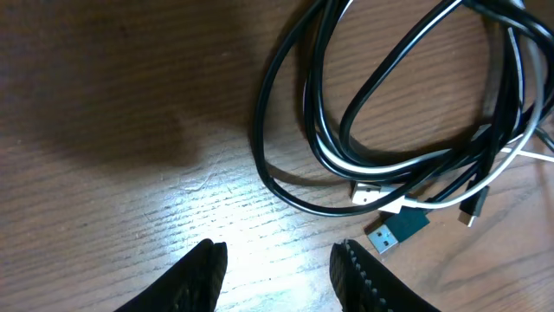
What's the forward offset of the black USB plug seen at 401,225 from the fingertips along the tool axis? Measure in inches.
Approximately 2.3 in
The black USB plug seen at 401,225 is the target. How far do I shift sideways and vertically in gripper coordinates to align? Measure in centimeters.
7.2 cm to the right and 3.6 cm down
